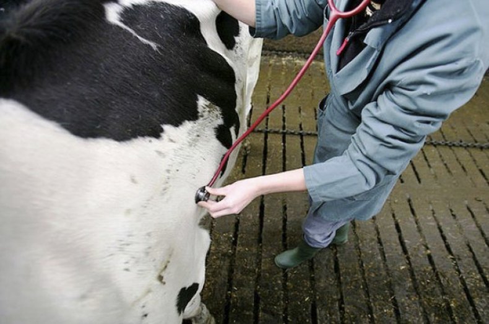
1. How far from the camera would you say the green rubber boot at column 296, row 256 is?
Estimated at 2.68 meters.
